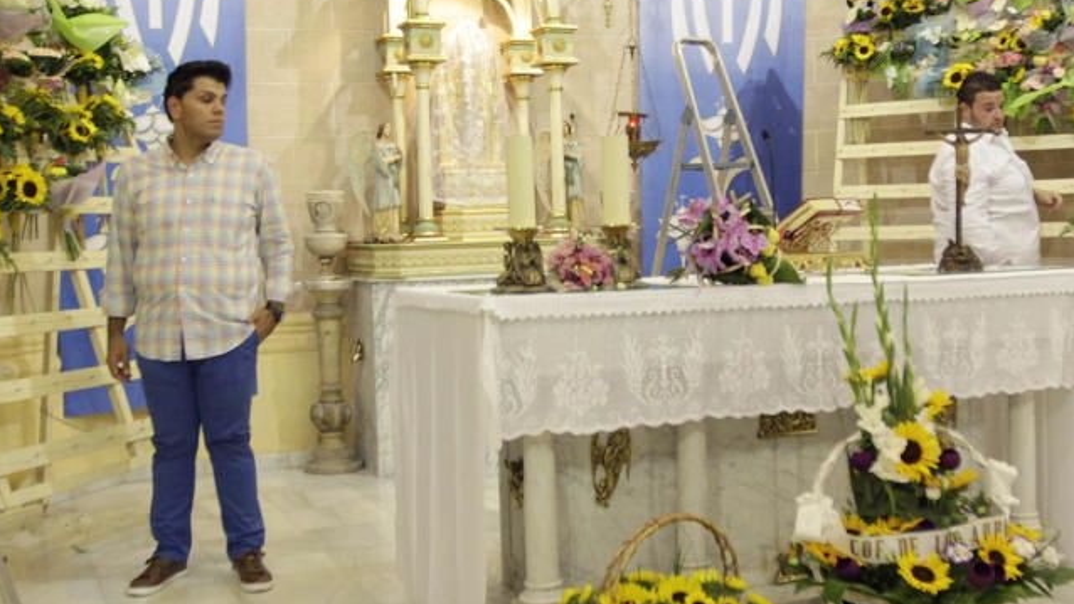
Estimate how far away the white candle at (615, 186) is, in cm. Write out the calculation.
Endpoints: (615, 132), (615, 229)
Actual size ≈ 29.4 cm
Apparent size = 229 - 132 = 97 px
Focal length ≈ 1330 px
Distance = focal length · actual size / apparent size = 1330 · 29.4 / 97 = 403.1 cm
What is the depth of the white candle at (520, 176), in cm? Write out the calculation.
Endpoints: (518, 134), (523, 231)
Actual size ≈ 28.9 cm
Apparent size = √((523 - 518)² + (231 - 134)²) = 97 px
Distance = focal length · actual size / apparent size = 1330 · 28.9 / 97 = 396.3 cm
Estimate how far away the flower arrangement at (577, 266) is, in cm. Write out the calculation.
Endpoints: (548, 262), (614, 262)
Actual size ≈ 19.4 cm
Apparent size = 614 - 548 = 66 px
Distance = focal length · actual size / apparent size = 1330 · 19.4 / 66 = 390.9 cm
